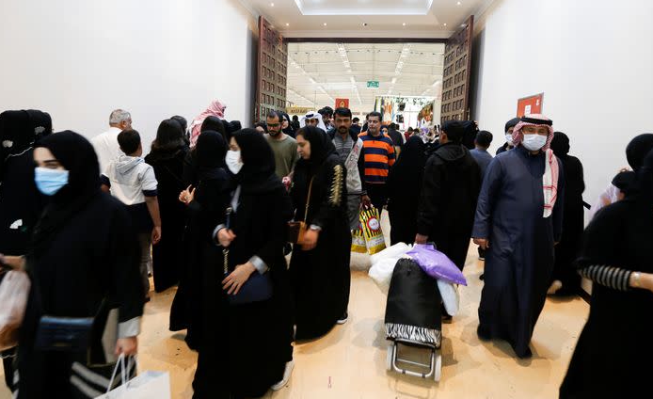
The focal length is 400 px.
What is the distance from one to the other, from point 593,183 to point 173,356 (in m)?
3.98

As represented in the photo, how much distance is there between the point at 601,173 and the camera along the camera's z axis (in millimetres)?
3734

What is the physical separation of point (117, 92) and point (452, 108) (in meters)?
7.08

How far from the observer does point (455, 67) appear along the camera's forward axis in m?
9.13

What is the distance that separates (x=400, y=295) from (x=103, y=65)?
13.9ft

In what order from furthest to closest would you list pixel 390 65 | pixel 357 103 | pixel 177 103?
1. pixel 357 103
2. pixel 390 65
3. pixel 177 103

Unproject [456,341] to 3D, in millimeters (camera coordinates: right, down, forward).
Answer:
(970, 1051, 2952)

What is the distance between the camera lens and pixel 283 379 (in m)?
2.33

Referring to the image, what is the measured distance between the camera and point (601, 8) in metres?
3.92

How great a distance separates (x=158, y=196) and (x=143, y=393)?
7.97ft

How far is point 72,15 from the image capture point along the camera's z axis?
4.17 m

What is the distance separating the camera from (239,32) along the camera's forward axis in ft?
28.2

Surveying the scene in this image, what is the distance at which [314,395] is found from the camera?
2273 mm

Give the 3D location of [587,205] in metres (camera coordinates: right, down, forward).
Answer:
(2.45, 0.06, 3.68)

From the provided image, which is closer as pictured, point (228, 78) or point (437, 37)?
point (228, 78)

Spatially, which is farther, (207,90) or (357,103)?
(357,103)

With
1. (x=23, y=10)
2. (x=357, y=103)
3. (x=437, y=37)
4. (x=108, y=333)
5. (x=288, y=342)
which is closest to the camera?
(x=108, y=333)

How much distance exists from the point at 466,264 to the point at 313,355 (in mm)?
2697

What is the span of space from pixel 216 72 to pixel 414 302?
6.58 m

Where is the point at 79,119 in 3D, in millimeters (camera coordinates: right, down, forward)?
(-2599, -839, 4365)

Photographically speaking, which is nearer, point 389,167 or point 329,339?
point 329,339

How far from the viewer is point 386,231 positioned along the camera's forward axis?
6.34 meters

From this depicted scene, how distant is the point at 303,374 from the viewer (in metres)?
2.48
